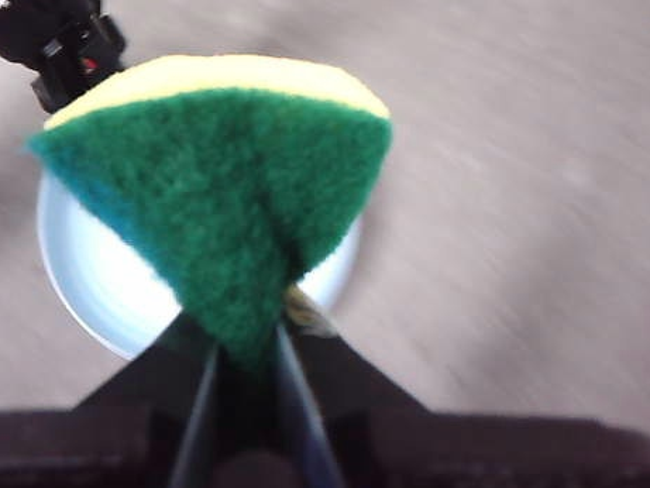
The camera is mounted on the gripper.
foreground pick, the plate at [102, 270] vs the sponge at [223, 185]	sponge
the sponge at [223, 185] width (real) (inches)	2
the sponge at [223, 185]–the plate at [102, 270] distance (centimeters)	38
